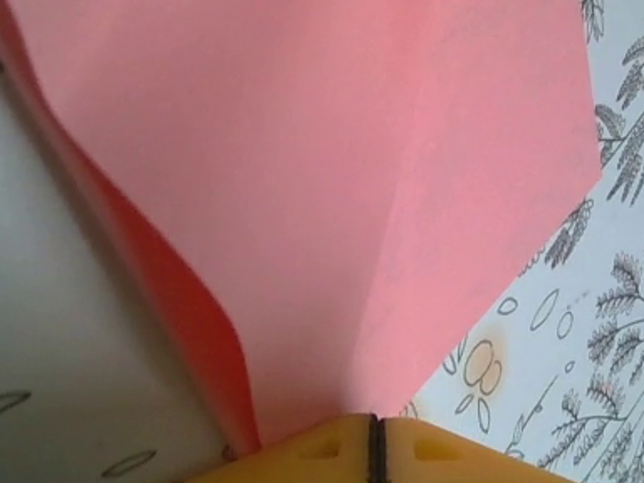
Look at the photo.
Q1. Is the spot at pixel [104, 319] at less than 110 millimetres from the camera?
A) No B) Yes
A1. B

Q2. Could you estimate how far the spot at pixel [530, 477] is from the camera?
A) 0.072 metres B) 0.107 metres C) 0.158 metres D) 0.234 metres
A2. A

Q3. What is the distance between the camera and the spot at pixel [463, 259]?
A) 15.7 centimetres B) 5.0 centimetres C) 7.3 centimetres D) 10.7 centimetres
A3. D

